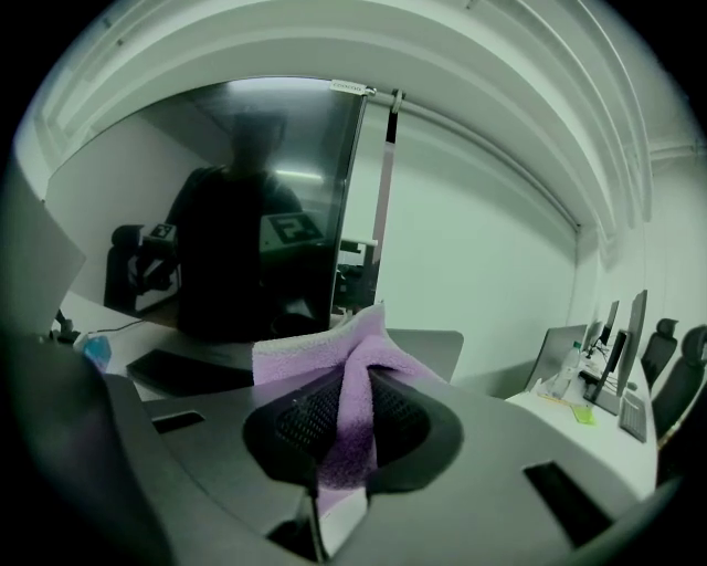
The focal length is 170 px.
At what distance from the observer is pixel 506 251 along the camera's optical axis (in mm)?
605

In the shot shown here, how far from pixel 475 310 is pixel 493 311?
0.12 meters

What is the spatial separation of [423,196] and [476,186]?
0.942 ft

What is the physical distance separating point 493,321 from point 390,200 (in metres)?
0.68

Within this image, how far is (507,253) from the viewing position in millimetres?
607

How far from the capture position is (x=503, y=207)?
58.3 centimetres

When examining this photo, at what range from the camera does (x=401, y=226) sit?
1.724 feet

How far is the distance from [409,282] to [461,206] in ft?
1.23

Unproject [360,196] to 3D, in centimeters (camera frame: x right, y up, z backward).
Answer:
(1.2, 28.4, -49.8)

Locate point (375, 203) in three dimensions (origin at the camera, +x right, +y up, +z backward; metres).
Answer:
(0.059, 0.262, -0.507)

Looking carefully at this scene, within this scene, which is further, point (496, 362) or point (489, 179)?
point (496, 362)

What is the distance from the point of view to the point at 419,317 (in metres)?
0.57

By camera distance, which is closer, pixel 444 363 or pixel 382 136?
pixel 444 363

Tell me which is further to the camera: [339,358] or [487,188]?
[487,188]

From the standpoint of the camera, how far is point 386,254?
1.735 feet

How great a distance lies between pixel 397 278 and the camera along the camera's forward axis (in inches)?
21.29

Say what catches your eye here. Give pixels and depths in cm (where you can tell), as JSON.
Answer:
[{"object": "monitor", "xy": [266, 222]}, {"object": "cloth", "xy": [316, 354], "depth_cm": 10.2}]

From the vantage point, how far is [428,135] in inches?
19.82
